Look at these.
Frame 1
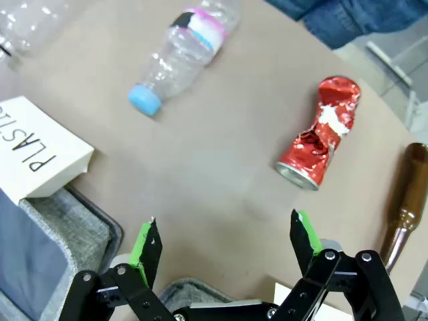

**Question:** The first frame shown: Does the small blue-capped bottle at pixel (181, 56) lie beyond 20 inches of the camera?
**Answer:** no

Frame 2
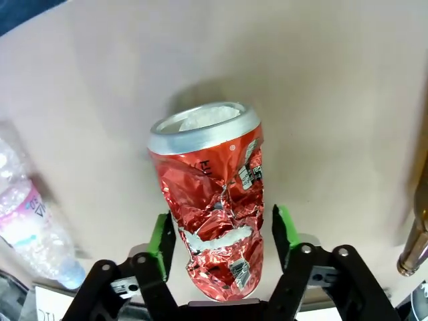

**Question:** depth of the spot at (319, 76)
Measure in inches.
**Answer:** 4.5

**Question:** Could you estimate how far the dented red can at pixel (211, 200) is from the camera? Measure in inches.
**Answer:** 4.3

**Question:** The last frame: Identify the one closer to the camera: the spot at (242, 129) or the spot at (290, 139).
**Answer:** spot at (242, 129)

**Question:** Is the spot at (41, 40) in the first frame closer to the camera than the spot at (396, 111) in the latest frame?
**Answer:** no

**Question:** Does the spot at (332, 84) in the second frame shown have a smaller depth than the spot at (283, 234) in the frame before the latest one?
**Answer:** yes

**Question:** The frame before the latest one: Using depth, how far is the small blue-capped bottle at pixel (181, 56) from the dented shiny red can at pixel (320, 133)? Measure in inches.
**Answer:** 6.2

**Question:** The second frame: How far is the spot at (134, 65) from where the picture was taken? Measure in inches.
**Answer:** 4.6

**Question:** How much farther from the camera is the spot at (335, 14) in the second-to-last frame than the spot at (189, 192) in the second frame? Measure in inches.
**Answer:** 7.3

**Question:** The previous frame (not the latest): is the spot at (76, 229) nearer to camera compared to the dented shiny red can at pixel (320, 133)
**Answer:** yes

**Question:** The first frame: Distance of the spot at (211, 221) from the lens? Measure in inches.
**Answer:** 9.9

